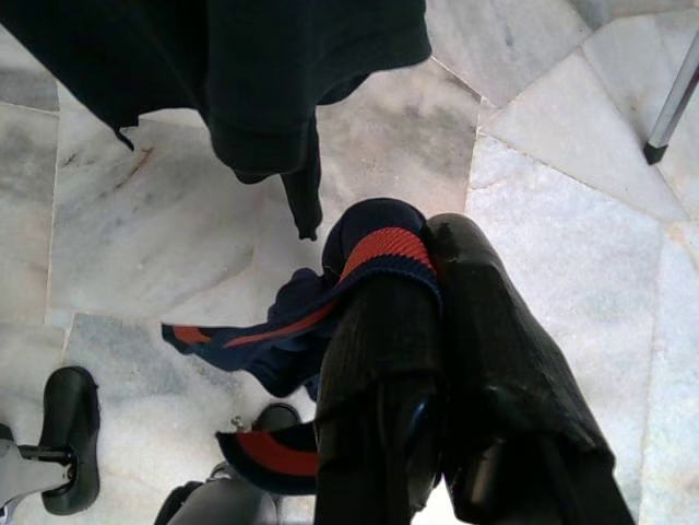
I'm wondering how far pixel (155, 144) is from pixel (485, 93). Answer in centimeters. Roughly 53.8cm.
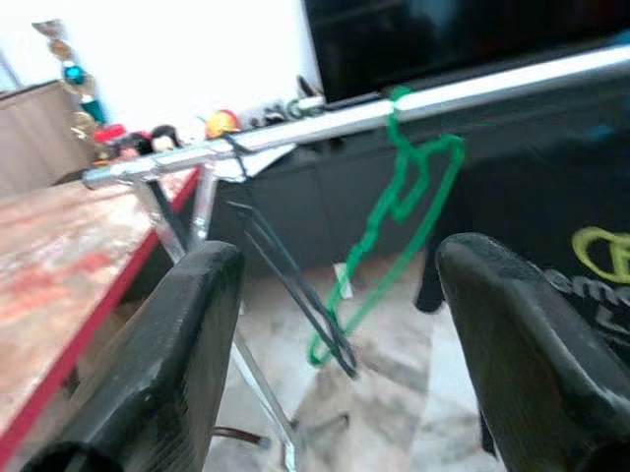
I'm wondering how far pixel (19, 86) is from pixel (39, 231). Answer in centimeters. Roughly 95.2cm.
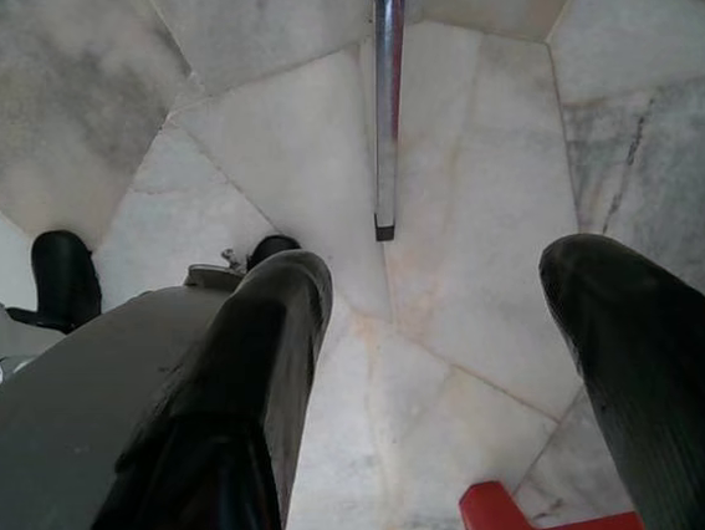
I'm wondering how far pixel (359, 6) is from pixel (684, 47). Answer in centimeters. Roughly 40.8cm.
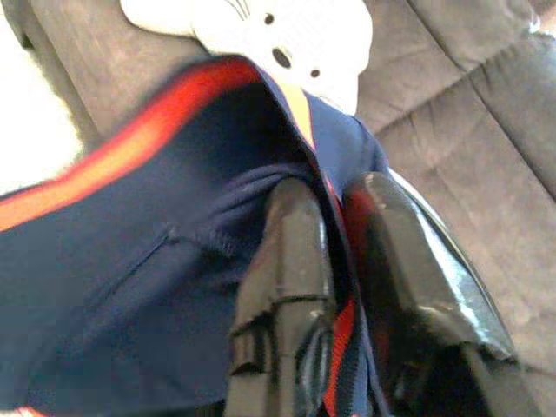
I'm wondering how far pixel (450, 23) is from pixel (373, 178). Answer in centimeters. Roughly 95.6cm.
